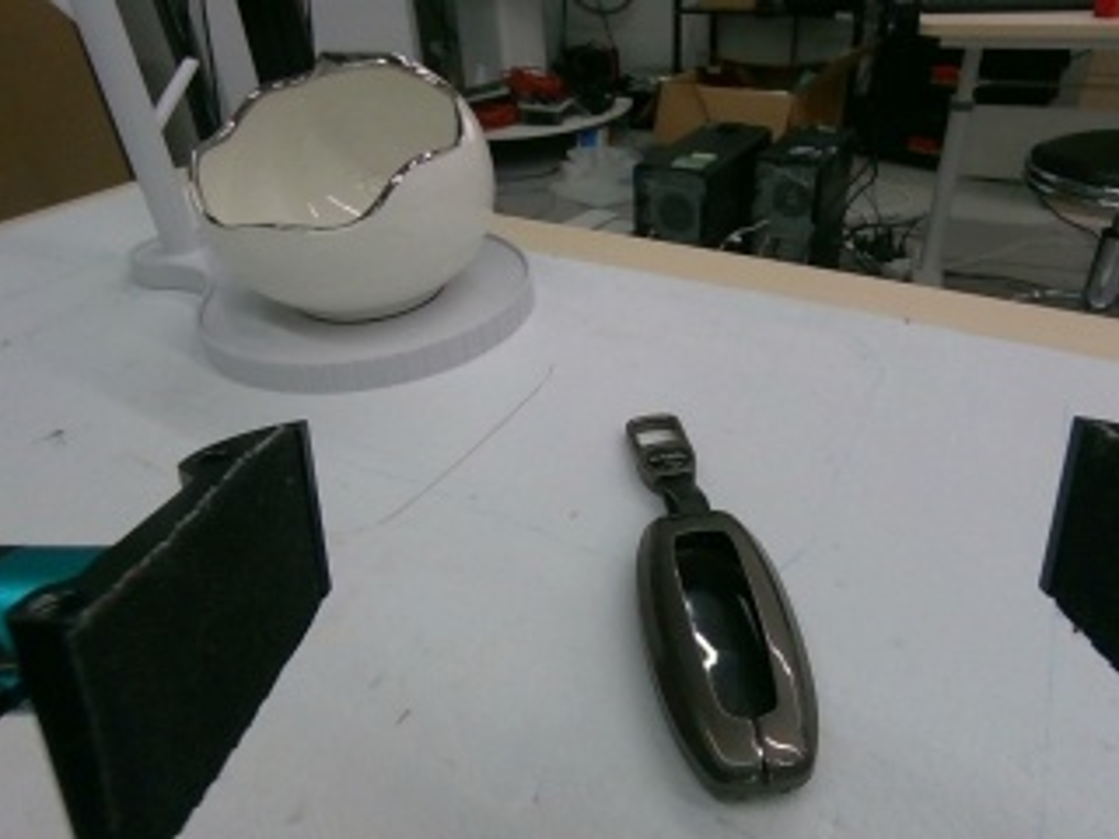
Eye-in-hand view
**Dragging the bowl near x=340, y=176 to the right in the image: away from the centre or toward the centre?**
toward the centre

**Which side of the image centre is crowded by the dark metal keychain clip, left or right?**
right

